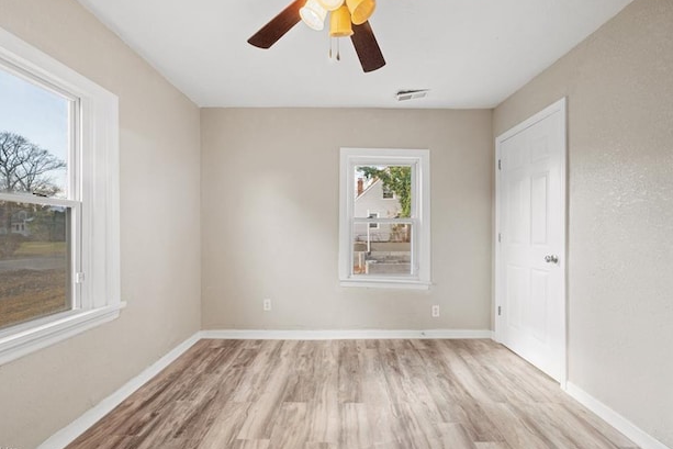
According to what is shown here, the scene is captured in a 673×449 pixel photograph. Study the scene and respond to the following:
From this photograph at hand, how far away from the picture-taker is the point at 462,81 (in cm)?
295

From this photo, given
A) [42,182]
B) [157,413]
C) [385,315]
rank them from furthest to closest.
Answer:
[385,315] > [157,413] > [42,182]

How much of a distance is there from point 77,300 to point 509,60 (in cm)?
345

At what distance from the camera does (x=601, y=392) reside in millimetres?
2170

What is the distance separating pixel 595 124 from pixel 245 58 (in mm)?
2497

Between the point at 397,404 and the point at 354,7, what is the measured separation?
2.34 metres

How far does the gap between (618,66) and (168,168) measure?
3359mm

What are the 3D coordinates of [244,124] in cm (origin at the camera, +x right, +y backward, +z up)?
(-101, -362, 109)

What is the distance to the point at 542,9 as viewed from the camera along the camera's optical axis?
1984 mm

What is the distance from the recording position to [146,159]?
2610mm

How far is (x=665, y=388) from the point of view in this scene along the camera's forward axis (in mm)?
1756

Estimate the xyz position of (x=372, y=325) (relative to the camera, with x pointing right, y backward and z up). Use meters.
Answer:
(0.39, -3.64, -1.10)

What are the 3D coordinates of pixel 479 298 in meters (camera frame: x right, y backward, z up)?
(1.55, -3.67, -0.80)

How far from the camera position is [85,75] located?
77.6 inches

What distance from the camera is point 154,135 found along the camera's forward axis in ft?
8.92

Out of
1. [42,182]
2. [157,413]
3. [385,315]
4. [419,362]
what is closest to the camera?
[42,182]

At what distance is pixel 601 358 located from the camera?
2.17 metres

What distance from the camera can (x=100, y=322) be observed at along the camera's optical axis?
2.06 metres

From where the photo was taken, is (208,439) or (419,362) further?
(419,362)

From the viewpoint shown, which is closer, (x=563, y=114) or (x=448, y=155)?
(x=563, y=114)

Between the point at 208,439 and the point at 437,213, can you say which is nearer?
the point at 208,439

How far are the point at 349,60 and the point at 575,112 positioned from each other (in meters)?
1.68

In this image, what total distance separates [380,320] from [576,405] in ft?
5.85
